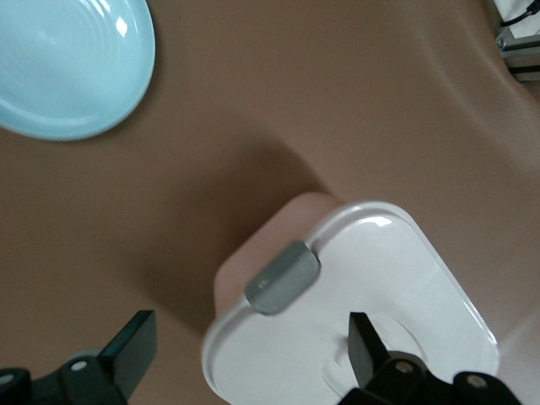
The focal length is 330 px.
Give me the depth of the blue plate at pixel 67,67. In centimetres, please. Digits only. 30.8
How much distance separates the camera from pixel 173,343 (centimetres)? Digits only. 43.5
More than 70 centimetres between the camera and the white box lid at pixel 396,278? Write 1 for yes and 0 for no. 0
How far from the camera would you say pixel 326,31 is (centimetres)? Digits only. 36.9
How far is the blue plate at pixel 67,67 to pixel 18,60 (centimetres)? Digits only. 3.9
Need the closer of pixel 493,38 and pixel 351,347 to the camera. pixel 351,347
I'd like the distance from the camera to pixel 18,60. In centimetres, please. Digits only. 29.6
